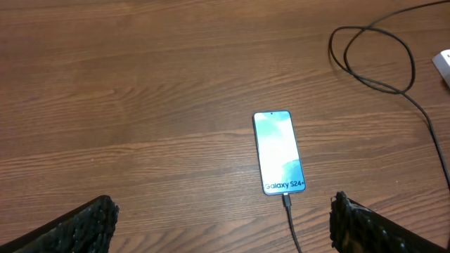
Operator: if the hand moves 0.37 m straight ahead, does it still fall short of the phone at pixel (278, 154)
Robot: No.
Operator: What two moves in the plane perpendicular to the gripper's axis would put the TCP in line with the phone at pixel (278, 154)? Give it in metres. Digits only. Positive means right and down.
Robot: (0.098, 0.160)
